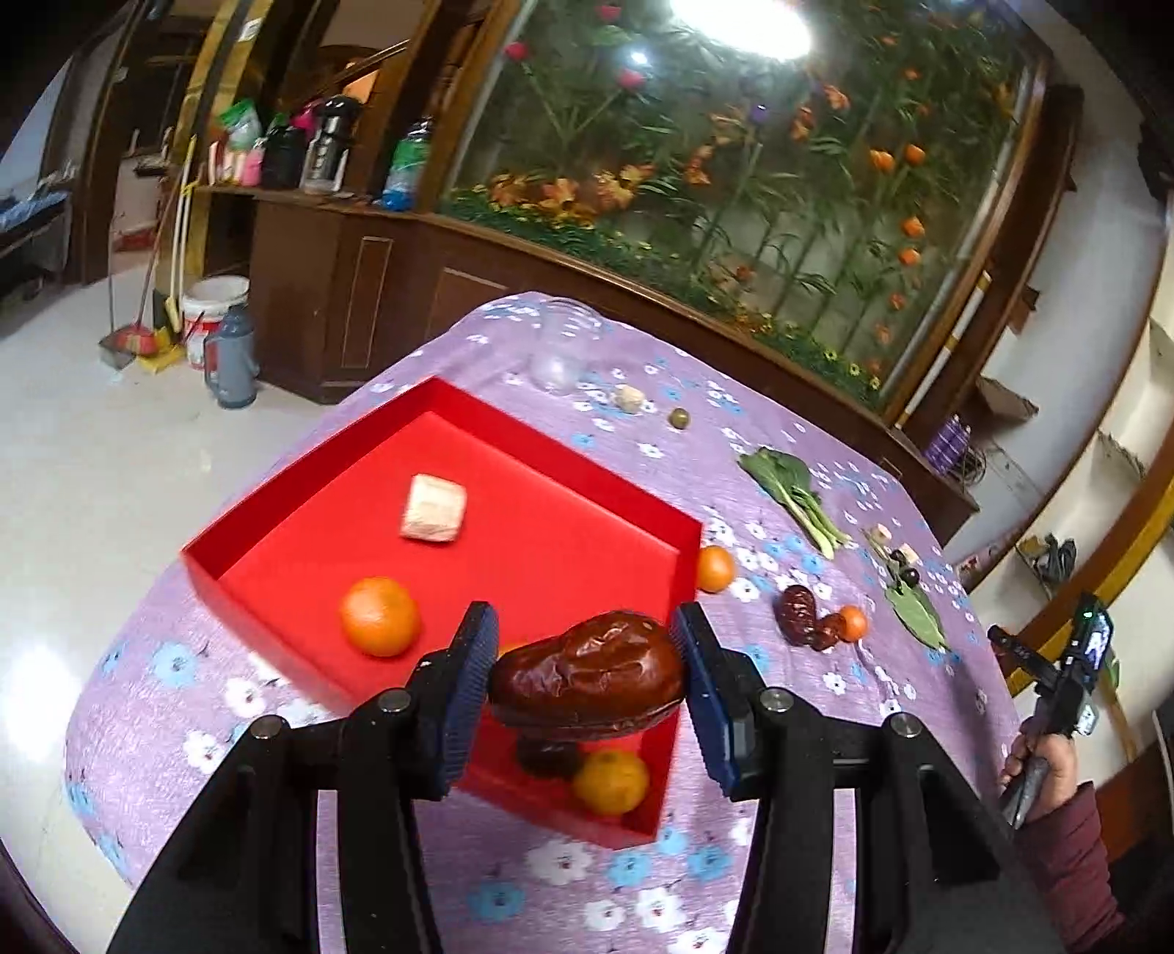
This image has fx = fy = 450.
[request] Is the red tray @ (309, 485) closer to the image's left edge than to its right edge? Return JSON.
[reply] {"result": "yes"}
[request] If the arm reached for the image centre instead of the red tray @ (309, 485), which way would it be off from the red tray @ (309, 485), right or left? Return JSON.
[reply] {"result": "right"}
